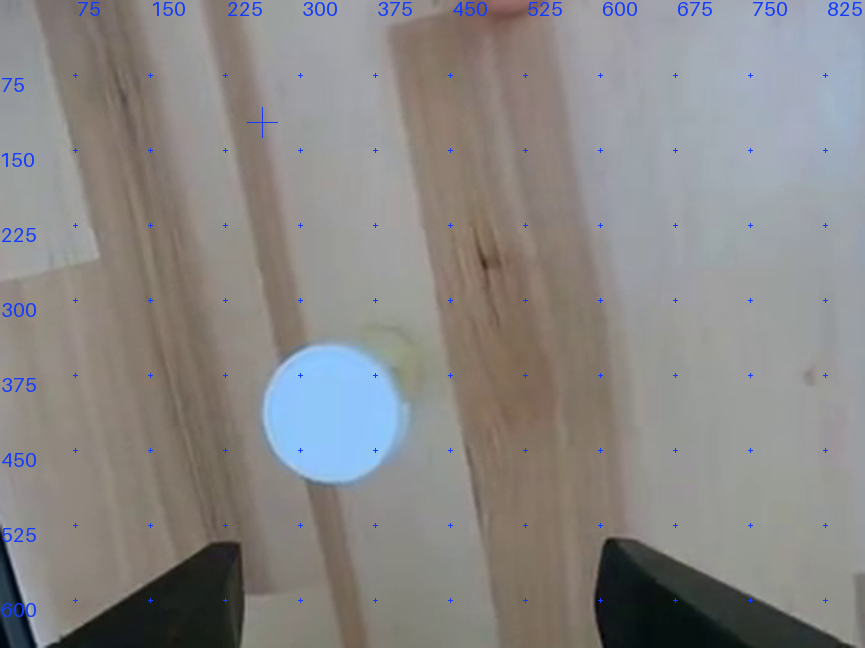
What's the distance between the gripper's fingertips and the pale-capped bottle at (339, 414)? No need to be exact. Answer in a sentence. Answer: The gap between the jaw tips and the pale-capped bottle at (339, 414) is about 5 centimetres.
